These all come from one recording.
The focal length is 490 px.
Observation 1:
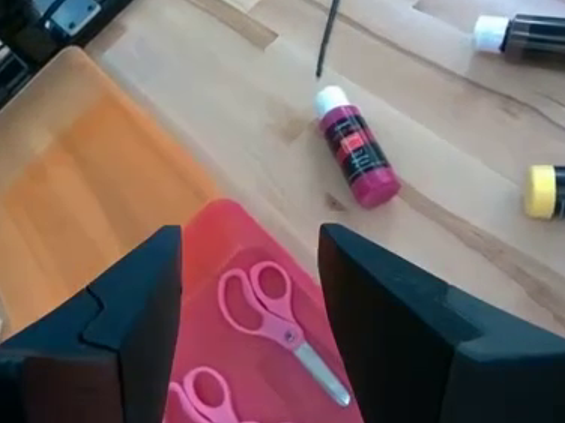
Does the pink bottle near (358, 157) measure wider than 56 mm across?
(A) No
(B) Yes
A
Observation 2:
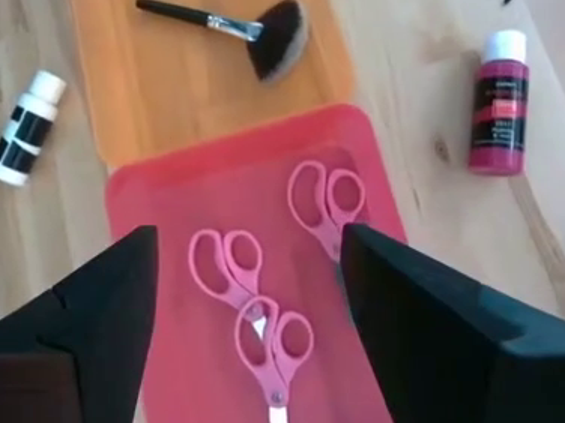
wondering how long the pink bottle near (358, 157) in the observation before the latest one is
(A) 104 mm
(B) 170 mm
A
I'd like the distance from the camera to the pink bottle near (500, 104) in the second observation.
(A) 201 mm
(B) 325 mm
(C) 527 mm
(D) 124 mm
B
